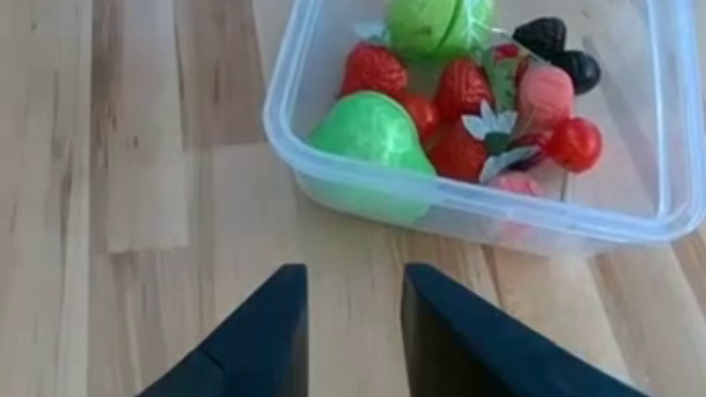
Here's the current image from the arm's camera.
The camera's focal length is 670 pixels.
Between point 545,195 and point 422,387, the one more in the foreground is point 422,387.
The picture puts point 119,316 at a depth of 26.8 centimetres.
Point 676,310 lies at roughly 30.7 centimetres from the camera.
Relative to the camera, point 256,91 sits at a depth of 32.9 centimetres.
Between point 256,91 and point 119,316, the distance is 12.8 centimetres.
